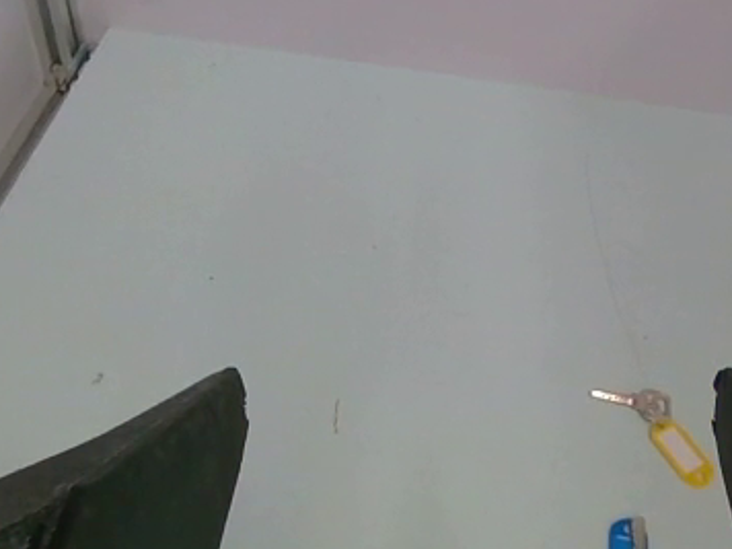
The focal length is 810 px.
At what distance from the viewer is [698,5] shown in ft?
2.180

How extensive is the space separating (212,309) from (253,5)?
1.037ft

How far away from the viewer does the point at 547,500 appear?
446 mm

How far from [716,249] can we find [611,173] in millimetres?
110

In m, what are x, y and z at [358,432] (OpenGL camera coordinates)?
(-0.003, -0.092, -0.472)

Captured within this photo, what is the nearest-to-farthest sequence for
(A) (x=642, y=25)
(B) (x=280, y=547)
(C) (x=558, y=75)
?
(B) (x=280, y=547) < (A) (x=642, y=25) < (C) (x=558, y=75)

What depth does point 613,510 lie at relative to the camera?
17.47 inches

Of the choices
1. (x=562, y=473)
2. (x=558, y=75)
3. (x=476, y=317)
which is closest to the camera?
(x=562, y=473)

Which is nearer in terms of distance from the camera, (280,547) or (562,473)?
(280,547)

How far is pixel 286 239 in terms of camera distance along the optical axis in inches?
22.82

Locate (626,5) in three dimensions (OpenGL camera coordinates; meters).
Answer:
(0.224, 0.233, -0.673)

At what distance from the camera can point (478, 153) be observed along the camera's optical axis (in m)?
0.666

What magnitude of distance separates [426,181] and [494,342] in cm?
16.5

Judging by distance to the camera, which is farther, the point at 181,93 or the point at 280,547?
the point at 181,93

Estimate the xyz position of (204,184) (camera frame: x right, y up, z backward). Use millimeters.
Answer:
(-115, 66, -613)

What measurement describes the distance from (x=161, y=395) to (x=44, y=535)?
1.332 feet

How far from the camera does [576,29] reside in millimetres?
694

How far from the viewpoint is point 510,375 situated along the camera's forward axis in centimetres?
50.7

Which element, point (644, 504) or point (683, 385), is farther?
point (683, 385)

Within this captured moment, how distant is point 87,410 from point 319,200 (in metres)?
0.225

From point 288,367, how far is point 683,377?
26.0cm

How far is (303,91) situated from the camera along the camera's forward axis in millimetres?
706

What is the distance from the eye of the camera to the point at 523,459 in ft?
1.524
